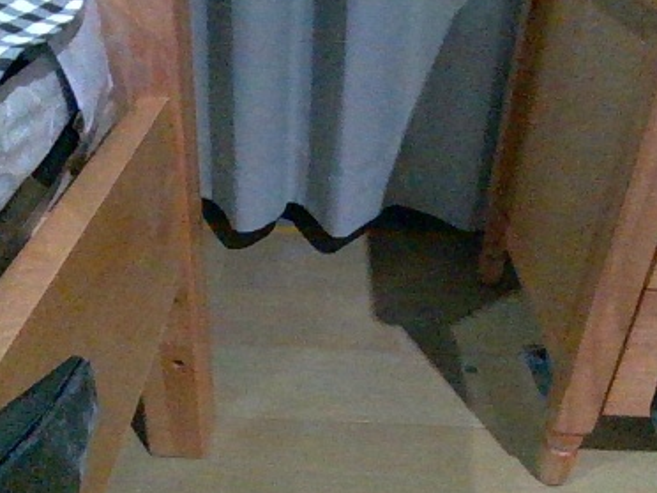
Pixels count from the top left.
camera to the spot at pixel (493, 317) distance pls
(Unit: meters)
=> Approx. 0.938 m
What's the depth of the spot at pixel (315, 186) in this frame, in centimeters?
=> Approx. 99.3 cm
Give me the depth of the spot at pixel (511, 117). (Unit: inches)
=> Approx. 31.9 in
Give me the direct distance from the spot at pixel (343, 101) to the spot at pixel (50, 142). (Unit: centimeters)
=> Approx. 55.4 cm
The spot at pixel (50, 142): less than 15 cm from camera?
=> No
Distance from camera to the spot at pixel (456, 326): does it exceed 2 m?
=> No
